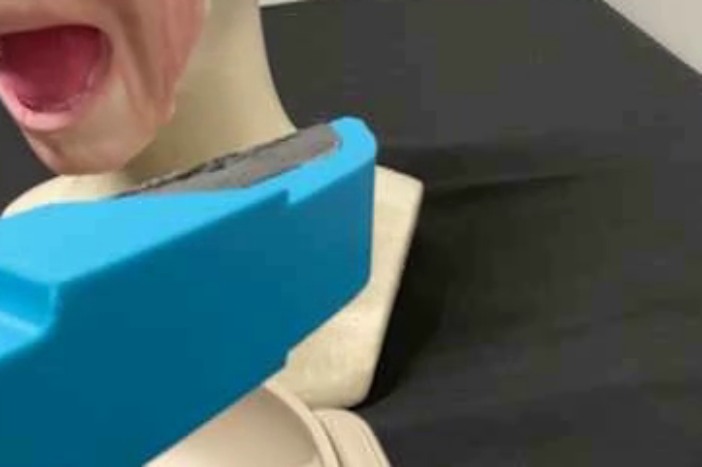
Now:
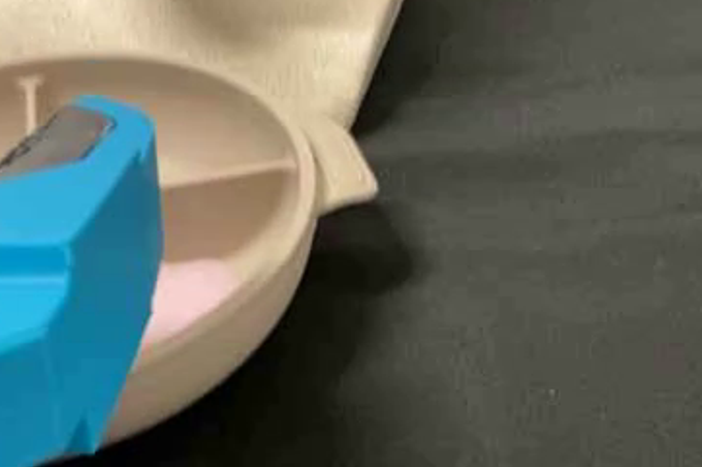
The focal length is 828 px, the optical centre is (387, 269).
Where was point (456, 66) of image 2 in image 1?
[462, 317]
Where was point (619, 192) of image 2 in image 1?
[625, 453]
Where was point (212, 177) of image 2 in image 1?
out of view
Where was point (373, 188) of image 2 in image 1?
out of view
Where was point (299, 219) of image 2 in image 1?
out of view
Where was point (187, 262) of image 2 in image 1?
out of view
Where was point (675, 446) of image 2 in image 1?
out of view
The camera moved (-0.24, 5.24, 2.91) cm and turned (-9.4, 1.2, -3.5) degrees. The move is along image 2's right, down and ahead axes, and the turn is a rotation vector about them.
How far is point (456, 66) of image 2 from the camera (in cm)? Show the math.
In image 1: (462, 317)
Lens distortion: small
Corrected for the turn = (462, 317) rotated by (9.4, -1.2, 3.5) degrees = (446, 185)
Disparity in y = 185 − 66 = 119 px
Pixels from centre = 185 − 269 = -84 px
Depth = (focal length × move down − pixels from centre × move ahead) / disparity = (828 × 5.24 − (-84) × 2.91) / 119 = (4338.72 − (-244.44)) / 119 = 4583.16 / 119 = 38.5 cm
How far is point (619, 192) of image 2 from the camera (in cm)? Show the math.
In image 1: (625, 453)
Lens distortion: small
Corrected for the turn = (625, 453) rotated by (9.4, -1.2, 3.5) degrees = (594, 327)
Disparity in y = 327 − 192 = 135 px
Pixels from centre = 327 − 269 = 58 px
Depth = (focal length × move down − pixels from centre × move ahead) / disparity = (828 × 5.24 − 58 × 2.91) / 135 = (4338.72 − 168.78) / 135 = 4169.94 / 135 = 30.9 cm
